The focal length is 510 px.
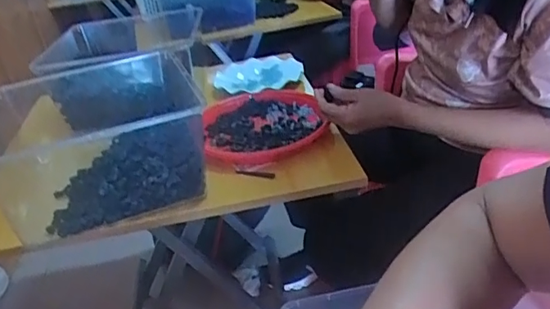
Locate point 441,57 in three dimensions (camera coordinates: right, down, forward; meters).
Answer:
(0.262, -0.152, 0.807)

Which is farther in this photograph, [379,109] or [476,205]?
[379,109]

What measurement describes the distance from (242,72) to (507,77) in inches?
23.37

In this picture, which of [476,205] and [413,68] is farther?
[413,68]

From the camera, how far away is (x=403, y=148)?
82.1cm

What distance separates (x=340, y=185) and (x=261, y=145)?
16.5cm

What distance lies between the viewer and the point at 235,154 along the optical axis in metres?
0.797

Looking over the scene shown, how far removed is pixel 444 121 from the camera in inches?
29.08

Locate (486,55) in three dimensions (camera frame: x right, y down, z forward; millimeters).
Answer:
(293, -138, 711)

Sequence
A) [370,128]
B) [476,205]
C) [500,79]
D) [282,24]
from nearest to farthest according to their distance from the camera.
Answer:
1. [476,205]
2. [500,79]
3. [370,128]
4. [282,24]

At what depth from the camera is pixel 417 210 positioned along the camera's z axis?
3.149ft

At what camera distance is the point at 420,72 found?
34.92 inches

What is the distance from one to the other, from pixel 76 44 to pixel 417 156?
802 mm

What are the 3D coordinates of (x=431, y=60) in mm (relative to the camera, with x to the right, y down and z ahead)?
(254, -153, 834)

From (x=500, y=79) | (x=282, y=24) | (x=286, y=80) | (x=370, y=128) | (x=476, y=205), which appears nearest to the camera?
(x=476, y=205)

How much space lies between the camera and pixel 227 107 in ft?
3.108

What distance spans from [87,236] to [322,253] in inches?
22.87

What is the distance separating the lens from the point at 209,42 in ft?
5.506

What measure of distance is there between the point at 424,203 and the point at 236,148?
0.365m

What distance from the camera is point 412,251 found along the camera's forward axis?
0.343m

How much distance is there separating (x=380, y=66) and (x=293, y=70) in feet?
0.746

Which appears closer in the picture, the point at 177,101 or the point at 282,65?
the point at 177,101

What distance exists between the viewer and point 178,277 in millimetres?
1325
